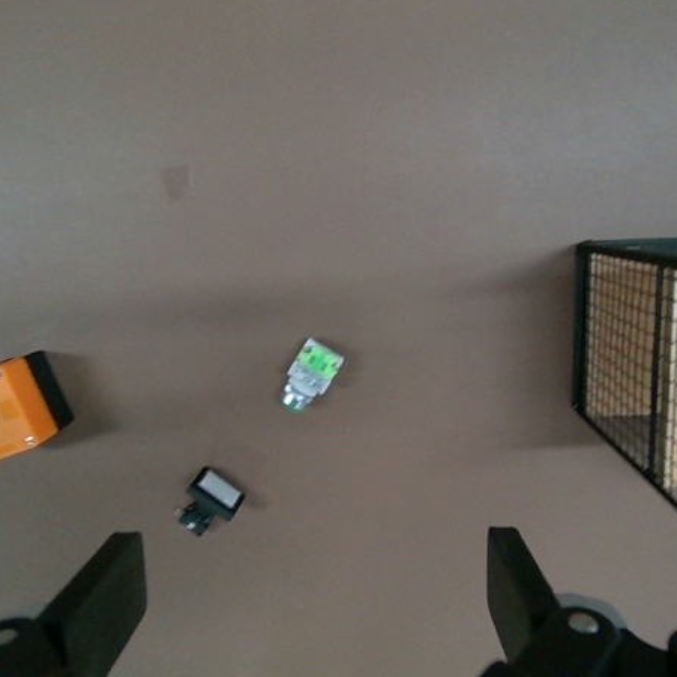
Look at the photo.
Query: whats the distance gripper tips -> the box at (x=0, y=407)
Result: About 44 centimeters from the box at (x=0, y=407).
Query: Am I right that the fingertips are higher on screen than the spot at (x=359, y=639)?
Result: Yes.
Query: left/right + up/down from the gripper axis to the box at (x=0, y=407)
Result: Move 30 centimeters to the left and 4 centimeters down.
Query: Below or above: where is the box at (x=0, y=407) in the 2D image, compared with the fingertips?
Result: The box at (x=0, y=407) appears above the fingertips in the 2D image.
